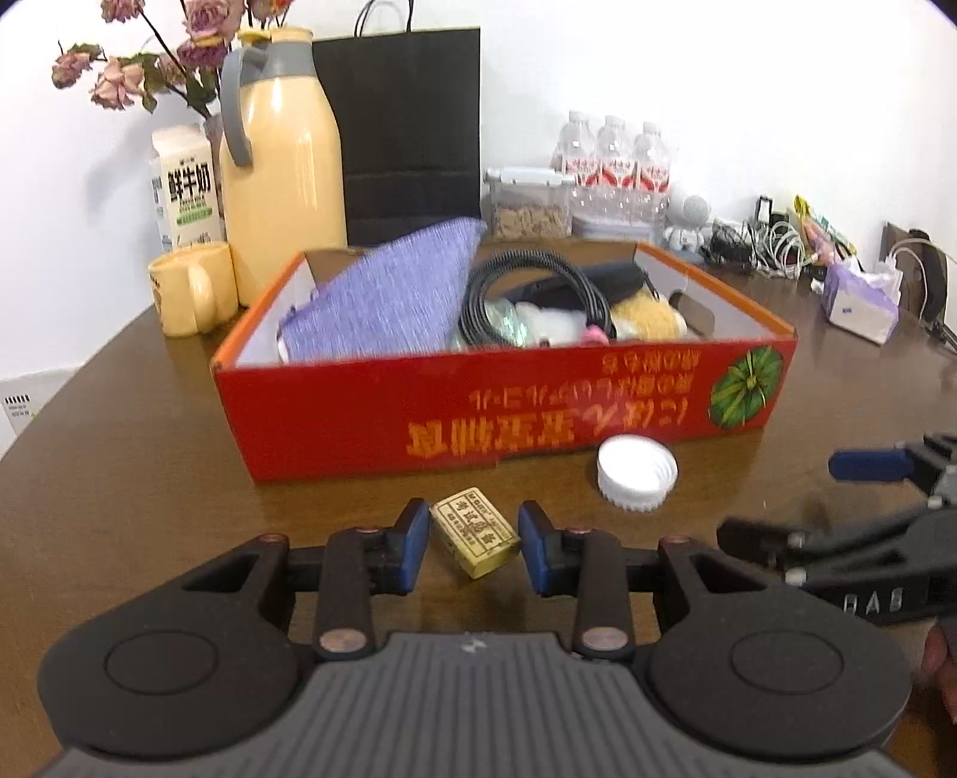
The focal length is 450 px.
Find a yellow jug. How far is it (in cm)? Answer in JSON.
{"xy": [280, 155], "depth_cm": 36.5}
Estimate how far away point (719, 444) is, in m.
0.25
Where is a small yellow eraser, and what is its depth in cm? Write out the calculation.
Location: (479, 538)
Endpoints: (449, 548), (498, 513)
Span in the image = sqrt((498 - 449)^2 + (548 - 513)^2) = 60 px
Real span: about 2.1 cm
Distance = focal length * real span / span in the image = 450 * 2.1 / 60 = 15.8 cm
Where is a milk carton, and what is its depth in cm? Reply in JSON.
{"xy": [180, 166], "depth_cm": 40.4}
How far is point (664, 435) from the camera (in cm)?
24.4
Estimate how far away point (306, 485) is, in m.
0.22
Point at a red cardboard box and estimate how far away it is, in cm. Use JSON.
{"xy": [400, 414], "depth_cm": 20.3}
